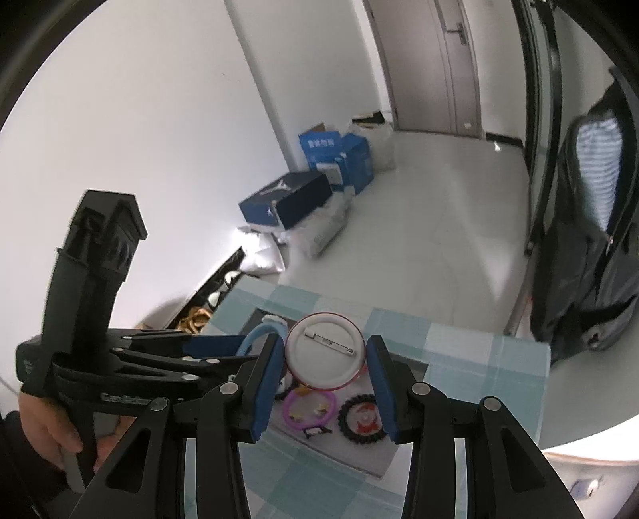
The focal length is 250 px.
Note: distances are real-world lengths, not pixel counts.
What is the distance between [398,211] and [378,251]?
29.1cm

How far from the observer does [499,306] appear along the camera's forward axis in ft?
2.171

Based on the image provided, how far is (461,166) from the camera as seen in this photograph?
1314mm

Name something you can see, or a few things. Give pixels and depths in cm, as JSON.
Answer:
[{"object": "box", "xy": [380, 467], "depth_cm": 16.9}, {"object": "round white pin badge", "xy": [324, 351], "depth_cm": 12.1}]

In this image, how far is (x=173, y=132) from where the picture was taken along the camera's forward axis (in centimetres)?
69.4

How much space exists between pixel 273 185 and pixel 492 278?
3.344ft

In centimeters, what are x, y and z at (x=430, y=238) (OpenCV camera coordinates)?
(43.4, -16.2, 95.5)

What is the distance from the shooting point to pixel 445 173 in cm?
128.3

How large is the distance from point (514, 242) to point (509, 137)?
140.0cm

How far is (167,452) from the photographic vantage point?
0.154ft

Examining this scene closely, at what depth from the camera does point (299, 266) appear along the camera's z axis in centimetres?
102.7

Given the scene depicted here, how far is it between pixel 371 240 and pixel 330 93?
111.6 cm

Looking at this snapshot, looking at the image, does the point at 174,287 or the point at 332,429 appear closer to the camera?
the point at 332,429

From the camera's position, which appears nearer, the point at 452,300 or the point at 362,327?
the point at 362,327

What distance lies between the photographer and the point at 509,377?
0.597 ft

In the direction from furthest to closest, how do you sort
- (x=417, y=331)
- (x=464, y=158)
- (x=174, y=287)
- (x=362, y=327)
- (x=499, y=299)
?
1. (x=464, y=158)
2. (x=174, y=287)
3. (x=499, y=299)
4. (x=362, y=327)
5. (x=417, y=331)

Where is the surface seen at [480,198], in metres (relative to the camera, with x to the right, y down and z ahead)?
(0.800, -0.410, 1.054)

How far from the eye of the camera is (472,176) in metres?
1.202
